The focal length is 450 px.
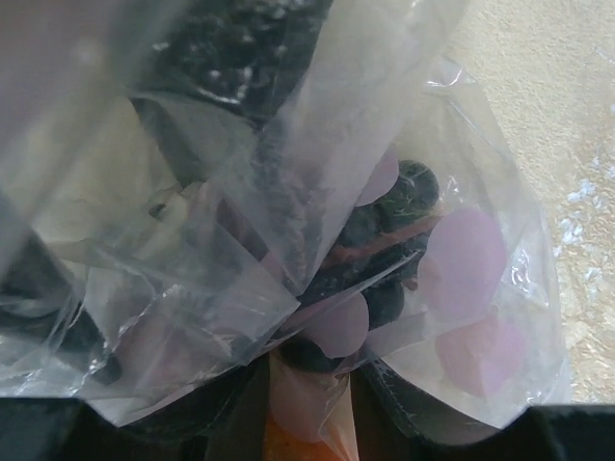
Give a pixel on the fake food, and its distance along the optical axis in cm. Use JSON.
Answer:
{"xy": [384, 248], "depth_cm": 12.4}

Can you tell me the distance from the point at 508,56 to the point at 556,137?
0.102 feet

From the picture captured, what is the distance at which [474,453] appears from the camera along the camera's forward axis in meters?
0.042

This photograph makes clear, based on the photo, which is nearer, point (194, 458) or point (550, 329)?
point (194, 458)

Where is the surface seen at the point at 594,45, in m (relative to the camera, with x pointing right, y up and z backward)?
(0.093, 0.060, -0.146)

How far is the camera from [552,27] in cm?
14.6

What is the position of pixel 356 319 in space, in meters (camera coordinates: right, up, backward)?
(0.013, -0.024, -0.123)

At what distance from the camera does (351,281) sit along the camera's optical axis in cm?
12.3

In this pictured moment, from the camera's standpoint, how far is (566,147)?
0.150m

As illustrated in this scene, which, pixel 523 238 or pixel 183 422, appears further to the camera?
pixel 523 238

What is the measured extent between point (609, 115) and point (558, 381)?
0.308 ft

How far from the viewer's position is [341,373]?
0.124m

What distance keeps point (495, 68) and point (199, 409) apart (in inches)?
5.34

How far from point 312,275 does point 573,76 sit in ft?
0.359

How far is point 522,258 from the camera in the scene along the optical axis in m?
0.154

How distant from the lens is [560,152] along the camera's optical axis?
0.493 feet

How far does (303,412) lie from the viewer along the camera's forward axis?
0.433ft

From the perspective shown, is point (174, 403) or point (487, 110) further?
point (487, 110)
